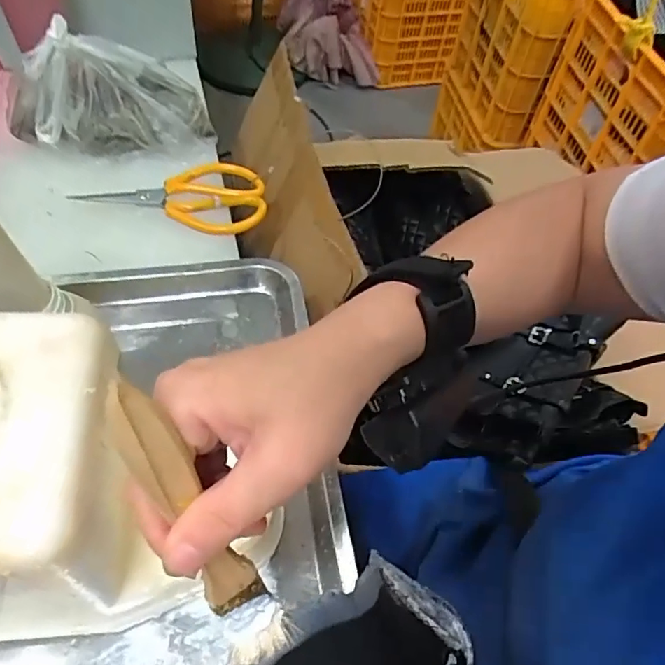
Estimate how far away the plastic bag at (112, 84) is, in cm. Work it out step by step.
Edge pixels: (24, 55), (215, 142)
Real span ≈ 21.5 cm
Span in pixels = √((215 - 24)² + (142 - 55)²) = 210 px
Focal length ≈ 540 px
Distance = focal length × real span / span in pixels = 540 × 21.5 / 210 = 55.3 cm
